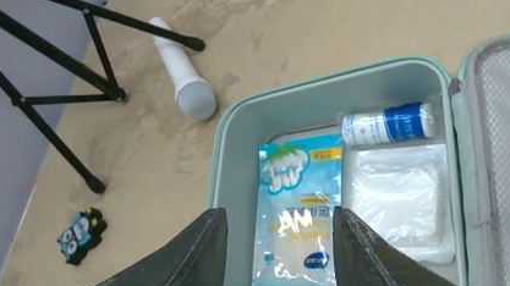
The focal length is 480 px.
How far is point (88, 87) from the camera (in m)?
0.81
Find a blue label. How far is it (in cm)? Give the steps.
Pixel: (402, 120)
Edge pixels: (387, 125), (421, 120)
Size in pixels = √((421 − 387)² + (125 − 120)²) = 34 px
Physical size ≈ 3.0 cm
Depth = focal length × physical size ÷ size in pixels = 480 × 3.0 ÷ 34 = 42.4 cm
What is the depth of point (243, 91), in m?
0.60
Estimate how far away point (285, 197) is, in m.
0.48
